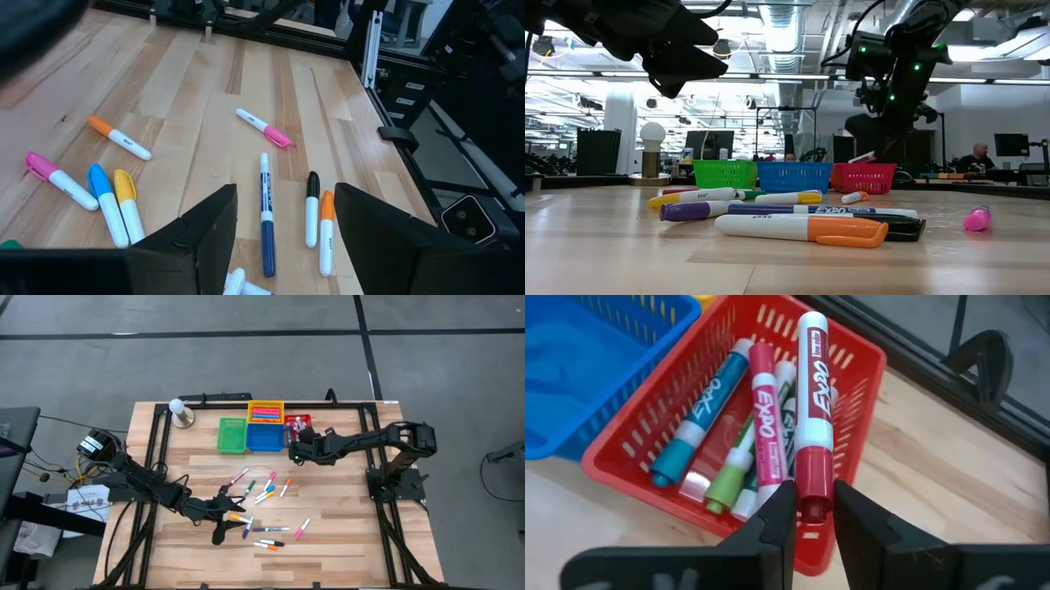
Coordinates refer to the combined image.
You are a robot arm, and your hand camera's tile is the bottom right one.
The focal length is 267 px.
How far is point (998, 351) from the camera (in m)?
0.265
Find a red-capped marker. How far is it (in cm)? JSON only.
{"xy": [811, 410], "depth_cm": 11.6}
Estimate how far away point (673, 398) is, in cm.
14.9
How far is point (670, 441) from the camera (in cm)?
16.1
